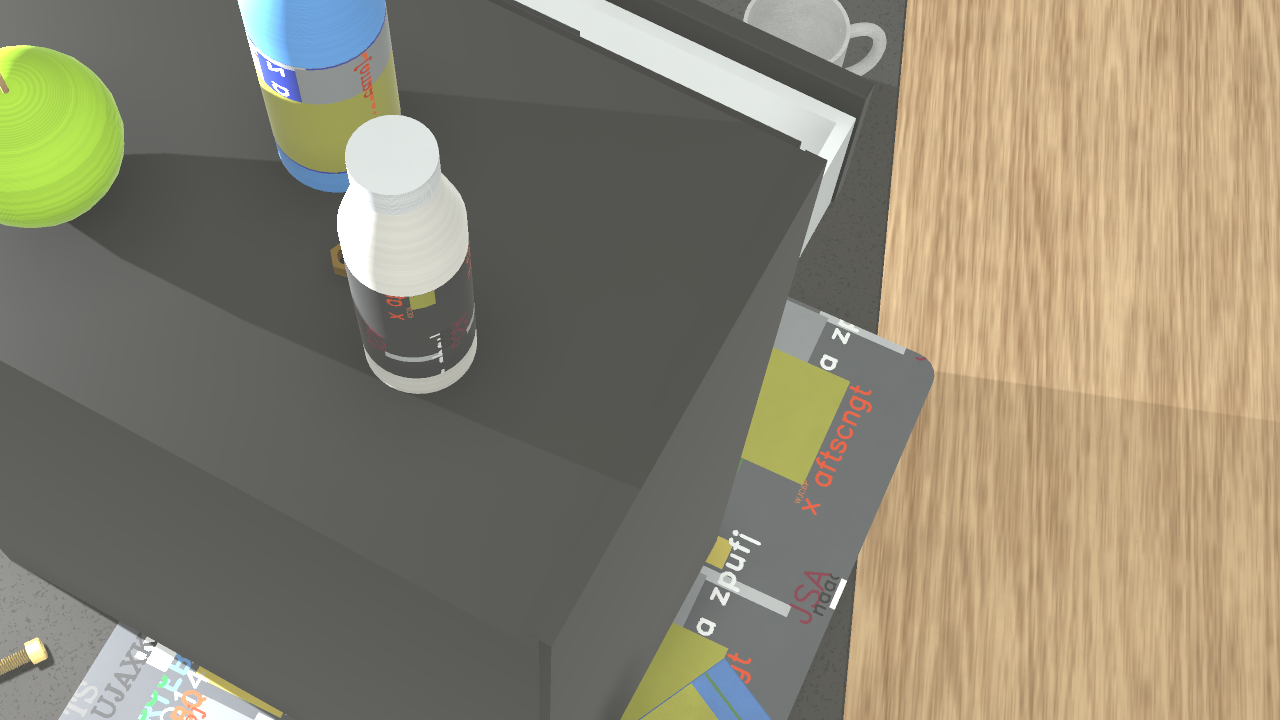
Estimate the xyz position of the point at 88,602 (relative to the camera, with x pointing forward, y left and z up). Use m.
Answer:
(1.138, 0.368, -0.162)

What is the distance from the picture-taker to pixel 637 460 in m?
0.661

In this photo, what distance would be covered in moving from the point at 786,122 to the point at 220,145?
34.6 centimetres

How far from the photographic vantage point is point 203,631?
0.994 m

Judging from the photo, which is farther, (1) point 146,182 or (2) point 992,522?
(2) point 992,522

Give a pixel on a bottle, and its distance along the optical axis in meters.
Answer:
[407, 257], 0.572 meters

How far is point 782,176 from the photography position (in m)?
0.718

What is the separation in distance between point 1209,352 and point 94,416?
1.581 m

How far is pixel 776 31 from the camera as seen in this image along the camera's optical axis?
4.311 feet

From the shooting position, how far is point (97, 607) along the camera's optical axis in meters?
1.137

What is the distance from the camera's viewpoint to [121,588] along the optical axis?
101.1 centimetres

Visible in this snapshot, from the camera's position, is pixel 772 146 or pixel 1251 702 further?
pixel 1251 702

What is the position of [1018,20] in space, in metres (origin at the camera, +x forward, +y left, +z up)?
(2.164, -0.480, 0.430)

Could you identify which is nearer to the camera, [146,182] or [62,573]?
[146,182]

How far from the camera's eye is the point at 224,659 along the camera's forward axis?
3.436 ft

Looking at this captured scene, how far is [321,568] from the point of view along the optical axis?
0.694 metres

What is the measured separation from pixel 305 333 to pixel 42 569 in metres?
0.528

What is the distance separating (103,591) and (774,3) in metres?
0.636
